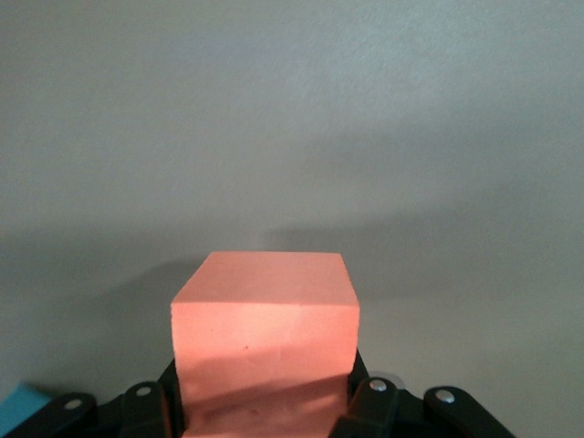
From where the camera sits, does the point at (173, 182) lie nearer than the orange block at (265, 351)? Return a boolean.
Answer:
false
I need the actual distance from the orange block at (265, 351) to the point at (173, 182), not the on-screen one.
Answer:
about 13.8 cm
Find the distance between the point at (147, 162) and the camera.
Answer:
about 21.4 cm
